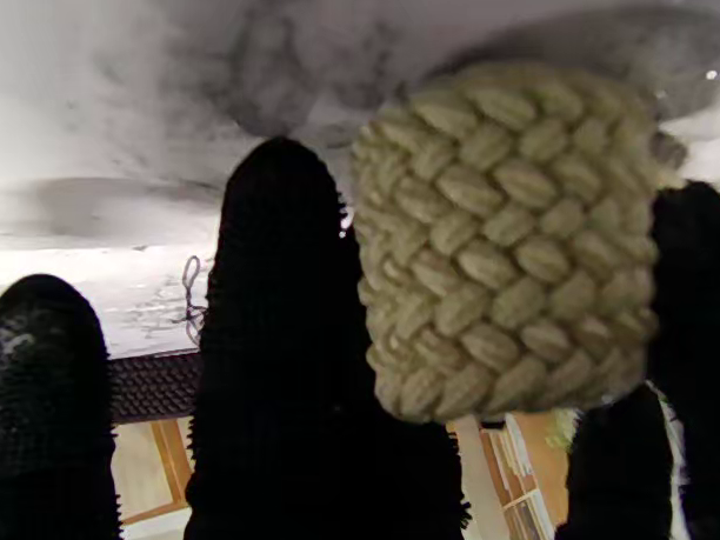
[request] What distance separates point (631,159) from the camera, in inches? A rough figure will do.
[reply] Somewhere near 3 inches.
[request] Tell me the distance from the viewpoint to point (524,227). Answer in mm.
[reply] Depth: 72 millimetres.
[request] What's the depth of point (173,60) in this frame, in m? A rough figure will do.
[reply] The depth is 0.07 metres.
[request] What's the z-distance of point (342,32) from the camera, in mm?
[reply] That's 65 millimetres.
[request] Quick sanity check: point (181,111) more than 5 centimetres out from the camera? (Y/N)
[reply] Y
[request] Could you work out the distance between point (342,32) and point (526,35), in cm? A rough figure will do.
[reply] Roughly 2 centimetres.
